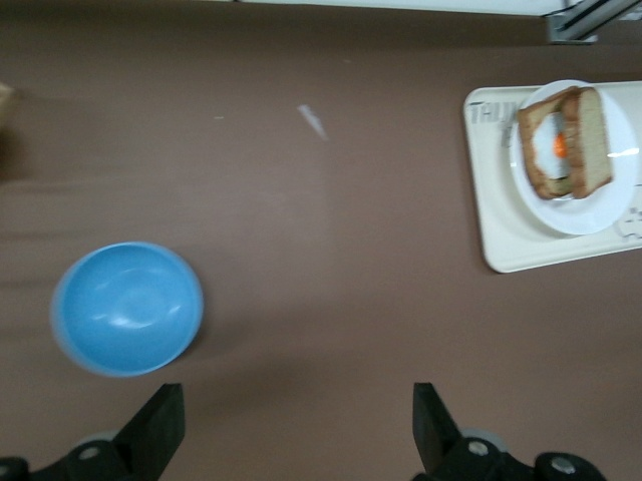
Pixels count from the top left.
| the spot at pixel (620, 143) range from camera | 0.593 m |
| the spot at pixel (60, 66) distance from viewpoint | 0.424 m |
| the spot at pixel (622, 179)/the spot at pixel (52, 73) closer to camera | the spot at pixel (52, 73) |
